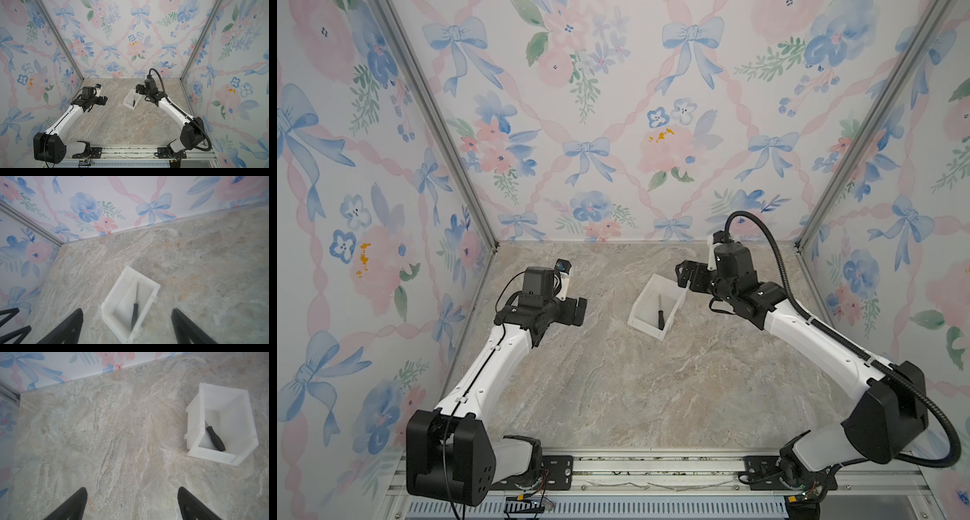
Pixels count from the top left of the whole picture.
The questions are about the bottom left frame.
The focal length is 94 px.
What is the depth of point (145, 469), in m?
0.26
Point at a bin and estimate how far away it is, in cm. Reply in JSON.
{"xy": [195, 422], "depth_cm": 23.3}
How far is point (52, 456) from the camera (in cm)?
27.6
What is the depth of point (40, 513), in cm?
23.4
